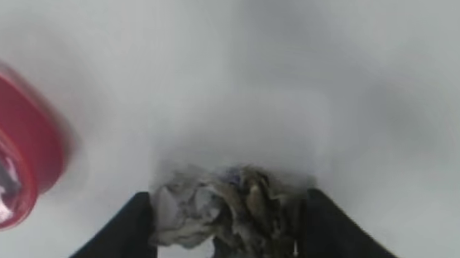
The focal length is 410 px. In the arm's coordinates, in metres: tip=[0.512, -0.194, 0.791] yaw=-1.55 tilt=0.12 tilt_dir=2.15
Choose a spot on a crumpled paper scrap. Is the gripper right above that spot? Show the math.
Crumpled paper scrap: at (227, 225)
Where the gripper would land: (225, 203)
Offset right in the picture ≈ 0.002 m
Offset up in the picture ≈ 0.001 m
Picture right, in the arm's axes = (cos(yaw), sin(yaw)) = (cos(-1.55), sin(-1.55)) = (0.021, -1.000)
Picture up, in the arm's axes = (-sin(yaw), cos(yaw)) = (1.000, 0.021)
Move = offset right · picture right + offset up · picture up = 0.002 · (0.021, -1.000) + 0.001 · (1.000, 0.021) = (0.001, -0.002) m
New position = tip + move = (0.512, -0.194) + (0.001, -0.002) = (0.513, -0.196) m
Length of the move = √(0.001² + (-0.002)²) = 0.002 m
Lined up (within 0.02 m)? 0.002 < 0.02, so yes
